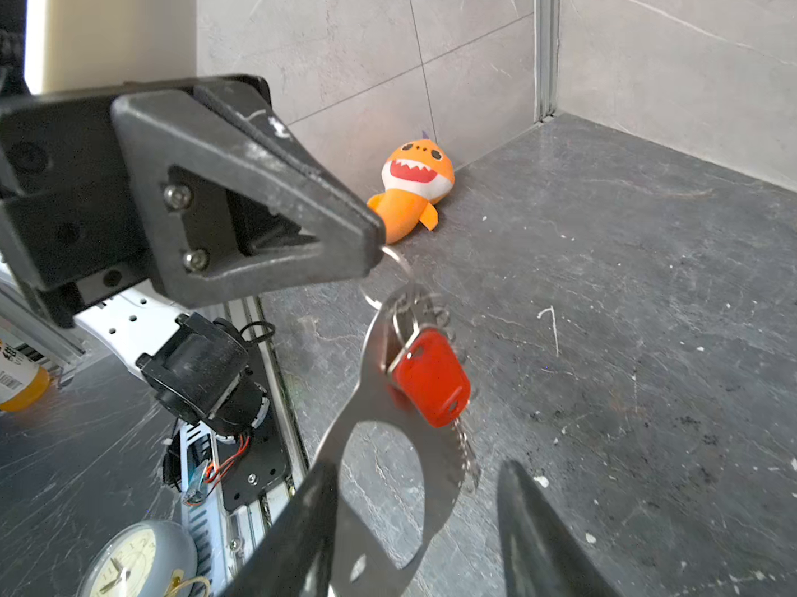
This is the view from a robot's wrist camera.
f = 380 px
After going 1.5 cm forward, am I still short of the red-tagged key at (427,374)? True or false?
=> true
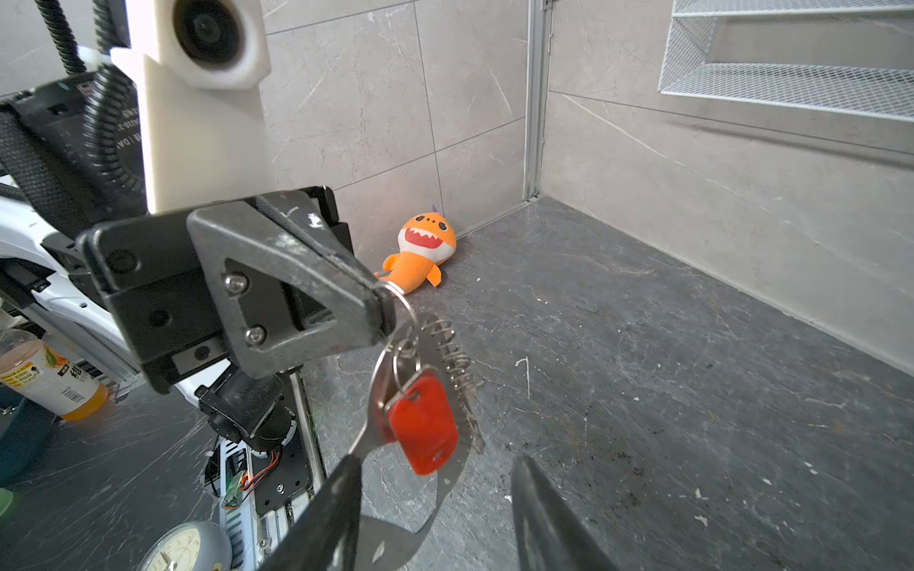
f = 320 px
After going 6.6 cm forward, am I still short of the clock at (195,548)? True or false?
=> true
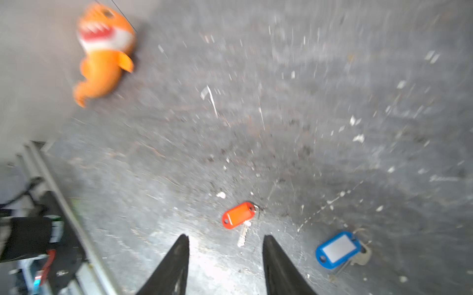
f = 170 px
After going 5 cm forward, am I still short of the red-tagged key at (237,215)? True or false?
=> true
